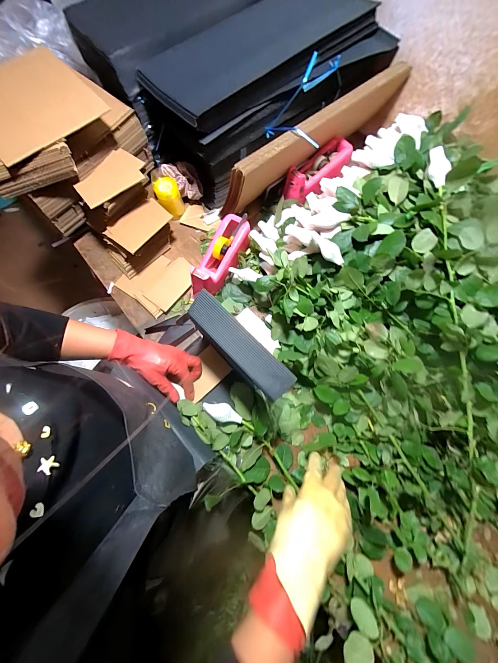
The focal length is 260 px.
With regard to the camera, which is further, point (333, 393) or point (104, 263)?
point (104, 263)

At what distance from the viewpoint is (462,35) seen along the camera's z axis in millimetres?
552

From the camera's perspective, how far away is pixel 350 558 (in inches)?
18.88

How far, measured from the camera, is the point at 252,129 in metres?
0.61

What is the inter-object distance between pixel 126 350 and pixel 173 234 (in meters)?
0.40

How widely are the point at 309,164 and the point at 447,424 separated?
0.68 meters

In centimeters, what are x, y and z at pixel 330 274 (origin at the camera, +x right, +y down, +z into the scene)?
(17.6, -12.4, 56.9)

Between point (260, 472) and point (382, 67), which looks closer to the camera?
point (260, 472)

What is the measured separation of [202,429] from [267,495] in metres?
0.17

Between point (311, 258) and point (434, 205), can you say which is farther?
point (311, 258)

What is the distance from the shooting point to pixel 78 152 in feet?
1.98

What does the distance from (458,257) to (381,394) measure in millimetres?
284

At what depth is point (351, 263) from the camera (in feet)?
1.74

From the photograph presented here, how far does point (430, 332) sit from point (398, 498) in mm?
323

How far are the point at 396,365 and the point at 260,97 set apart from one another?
62.9 centimetres

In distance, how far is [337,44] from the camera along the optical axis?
0.59 metres

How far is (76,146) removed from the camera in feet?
1.96

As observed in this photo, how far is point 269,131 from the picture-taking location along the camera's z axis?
64.1cm

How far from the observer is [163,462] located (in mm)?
302

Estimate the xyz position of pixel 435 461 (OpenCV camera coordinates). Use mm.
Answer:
(333, 233, 478)

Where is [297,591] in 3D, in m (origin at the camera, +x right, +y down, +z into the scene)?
(0.055, 0.297, 0.304)
